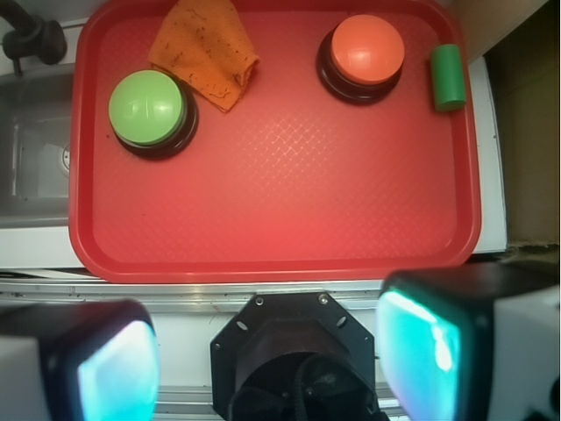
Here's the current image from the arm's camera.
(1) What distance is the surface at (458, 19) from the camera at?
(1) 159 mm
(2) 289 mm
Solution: 2
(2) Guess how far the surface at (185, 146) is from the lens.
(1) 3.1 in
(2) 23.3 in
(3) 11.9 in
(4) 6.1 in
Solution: 3
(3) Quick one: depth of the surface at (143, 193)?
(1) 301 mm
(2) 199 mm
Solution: 1
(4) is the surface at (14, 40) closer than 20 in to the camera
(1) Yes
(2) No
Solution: 1
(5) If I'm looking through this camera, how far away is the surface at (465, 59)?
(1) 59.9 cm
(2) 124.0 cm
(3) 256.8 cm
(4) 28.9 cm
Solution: 4
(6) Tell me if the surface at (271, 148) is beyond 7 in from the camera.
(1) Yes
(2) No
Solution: 1
